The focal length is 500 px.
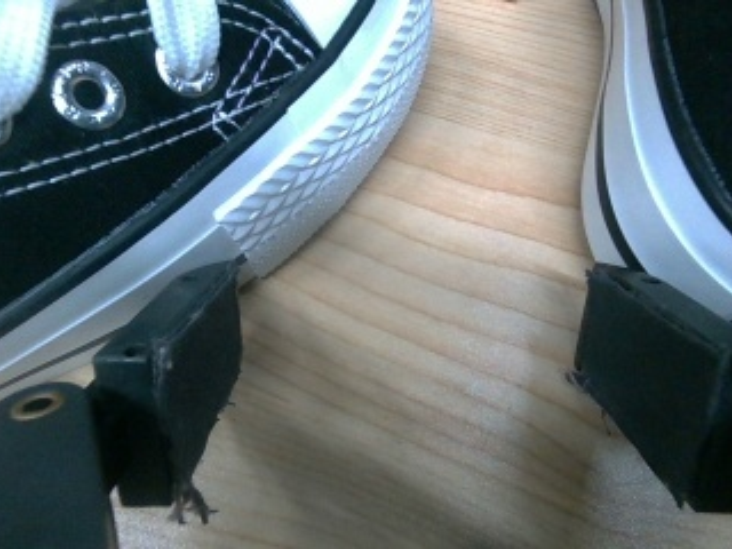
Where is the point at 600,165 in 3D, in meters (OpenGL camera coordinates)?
(0.050, 0.023, -0.106)

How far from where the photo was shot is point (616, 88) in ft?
0.351

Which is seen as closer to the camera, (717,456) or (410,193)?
(717,456)

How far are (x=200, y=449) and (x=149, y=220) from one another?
37 millimetres

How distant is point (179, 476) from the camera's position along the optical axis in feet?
0.214

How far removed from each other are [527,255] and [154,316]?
84 millimetres

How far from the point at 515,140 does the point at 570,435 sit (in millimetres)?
77

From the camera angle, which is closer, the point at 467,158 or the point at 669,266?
the point at 669,266

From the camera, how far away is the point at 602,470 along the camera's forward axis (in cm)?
9.5

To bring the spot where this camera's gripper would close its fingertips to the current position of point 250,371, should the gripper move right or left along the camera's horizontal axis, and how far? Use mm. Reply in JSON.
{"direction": "left", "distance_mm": 32}

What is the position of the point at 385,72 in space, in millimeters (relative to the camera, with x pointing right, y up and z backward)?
(4, 40, -99)

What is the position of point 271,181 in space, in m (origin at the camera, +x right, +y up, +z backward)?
(-0.017, 0.017, -0.091)

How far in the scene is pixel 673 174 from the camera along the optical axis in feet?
0.280

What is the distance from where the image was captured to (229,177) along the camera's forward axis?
0.086 m

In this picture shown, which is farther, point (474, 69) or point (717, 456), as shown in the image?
point (474, 69)

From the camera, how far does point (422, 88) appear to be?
143 millimetres

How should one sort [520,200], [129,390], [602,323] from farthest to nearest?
[520,200], [602,323], [129,390]

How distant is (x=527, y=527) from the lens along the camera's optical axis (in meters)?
0.090

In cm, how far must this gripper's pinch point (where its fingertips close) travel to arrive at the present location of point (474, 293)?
1.7

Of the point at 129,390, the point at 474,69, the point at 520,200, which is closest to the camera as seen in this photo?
the point at 129,390

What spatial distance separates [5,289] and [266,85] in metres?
0.052

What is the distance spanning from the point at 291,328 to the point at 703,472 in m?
0.076

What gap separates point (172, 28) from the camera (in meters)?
0.076

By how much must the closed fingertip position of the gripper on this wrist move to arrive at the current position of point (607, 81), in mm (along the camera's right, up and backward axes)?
(50, 52, -5)

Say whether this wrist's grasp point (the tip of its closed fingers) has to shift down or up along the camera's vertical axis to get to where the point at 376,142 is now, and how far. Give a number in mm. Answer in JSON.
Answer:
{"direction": "up", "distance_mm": 36}

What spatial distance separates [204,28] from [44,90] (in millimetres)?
25

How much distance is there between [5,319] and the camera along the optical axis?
0.244 feet
